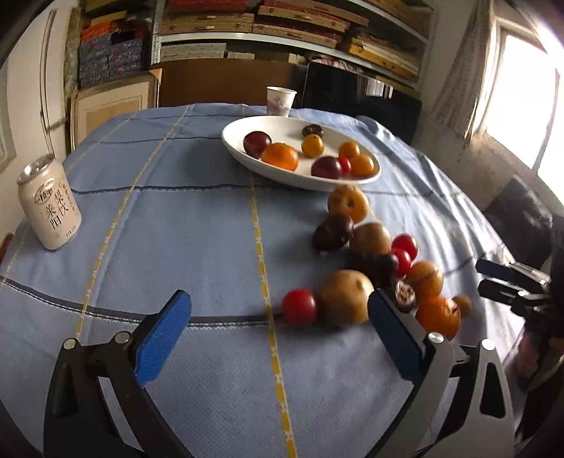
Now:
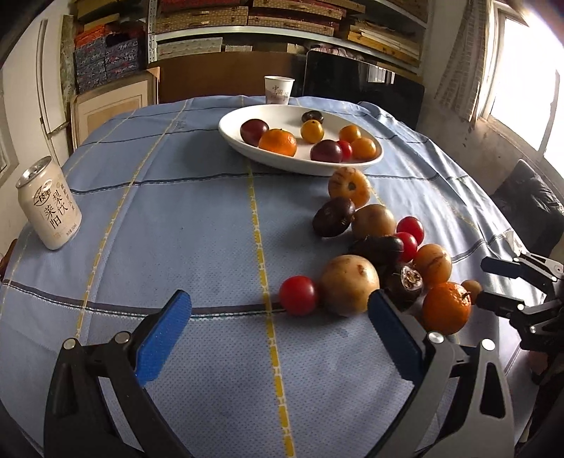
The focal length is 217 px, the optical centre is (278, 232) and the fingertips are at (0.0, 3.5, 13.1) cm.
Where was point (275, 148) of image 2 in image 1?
[277, 162]
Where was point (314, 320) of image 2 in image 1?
[314, 331]
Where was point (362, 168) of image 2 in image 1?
[360, 185]
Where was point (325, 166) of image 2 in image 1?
[325, 182]
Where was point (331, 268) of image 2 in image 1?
[331, 283]
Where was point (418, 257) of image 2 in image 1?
[411, 273]
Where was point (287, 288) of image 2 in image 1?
[289, 300]
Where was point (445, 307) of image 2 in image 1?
[436, 321]
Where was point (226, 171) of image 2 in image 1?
[228, 182]
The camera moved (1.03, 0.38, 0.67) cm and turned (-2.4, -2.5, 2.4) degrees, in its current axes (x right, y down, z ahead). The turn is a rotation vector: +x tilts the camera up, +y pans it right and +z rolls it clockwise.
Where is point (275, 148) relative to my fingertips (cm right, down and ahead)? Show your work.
Match in image 1: (277, 162)
Lens distortion: small
With the camera's turn undone = (277, 162) rotated by (2.4, 2.5, -2.4) degrees = (283, 152)
Shift in x = 283 - 275 = 8 px, too small to triangulate
Depth by eye ≈ 23.7 cm
Right of the camera ≈ -0.4 cm
Down from the camera ≈ -9.7 cm
From the fingertips = (right, down, depth) - fingertips = (-0.4, -9.7, 23.7) - (0.0, 3.5, 13.1) = (-0.4, -13.2, 10.6) cm
Between the fingers? no
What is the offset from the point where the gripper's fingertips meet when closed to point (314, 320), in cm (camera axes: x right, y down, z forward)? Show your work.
Match in image 1: (314, 331)
Lens distortion: too large to triangulate
Depth by eye ≈ 14.4 cm
Right of the camera ≈ 2.5 cm
Down from the camera ≈ 6.3 cm
From the fingertips = (right, down, depth) - fingertips = (2.5, 6.3, 14.4) - (0.0, 3.5, 13.1) = (2.5, 2.8, 1.3) cm
Between the fingers? no
